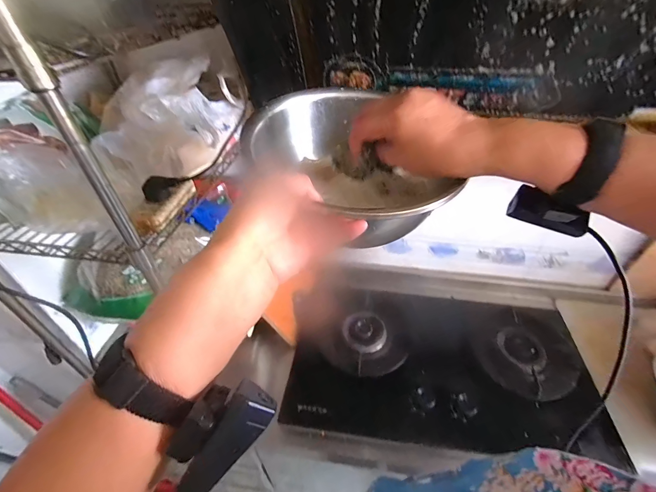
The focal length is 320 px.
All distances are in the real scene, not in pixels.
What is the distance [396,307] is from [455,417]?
293 millimetres

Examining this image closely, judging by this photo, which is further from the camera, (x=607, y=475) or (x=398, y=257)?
(x=398, y=257)

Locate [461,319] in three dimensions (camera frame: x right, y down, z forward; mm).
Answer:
(354, 195, 819)

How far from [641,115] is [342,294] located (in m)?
0.776

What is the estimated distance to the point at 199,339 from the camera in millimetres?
203

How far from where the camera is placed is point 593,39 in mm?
427

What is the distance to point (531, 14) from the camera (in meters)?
0.413

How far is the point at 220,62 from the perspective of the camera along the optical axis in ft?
1.996

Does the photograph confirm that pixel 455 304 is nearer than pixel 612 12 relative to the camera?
No

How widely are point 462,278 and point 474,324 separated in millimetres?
200

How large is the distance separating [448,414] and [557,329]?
1.269ft

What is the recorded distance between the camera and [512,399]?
27.56 inches

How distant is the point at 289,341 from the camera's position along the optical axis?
33.31 inches

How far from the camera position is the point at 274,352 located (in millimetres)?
986

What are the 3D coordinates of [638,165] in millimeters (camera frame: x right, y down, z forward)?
(243, -62, 239)

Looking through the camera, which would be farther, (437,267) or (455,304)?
(437,267)

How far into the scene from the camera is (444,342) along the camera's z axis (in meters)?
0.801

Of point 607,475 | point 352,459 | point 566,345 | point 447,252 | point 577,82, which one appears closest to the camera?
point 607,475

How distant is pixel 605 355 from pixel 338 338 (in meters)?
0.826

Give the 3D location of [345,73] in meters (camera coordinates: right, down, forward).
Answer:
(0.031, -0.288, 0.535)

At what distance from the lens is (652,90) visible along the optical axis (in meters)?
0.479

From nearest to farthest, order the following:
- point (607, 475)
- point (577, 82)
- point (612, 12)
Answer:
point (607, 475) → point (612, 12) → point (577, 82)

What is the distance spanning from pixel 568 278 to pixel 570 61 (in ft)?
2.265
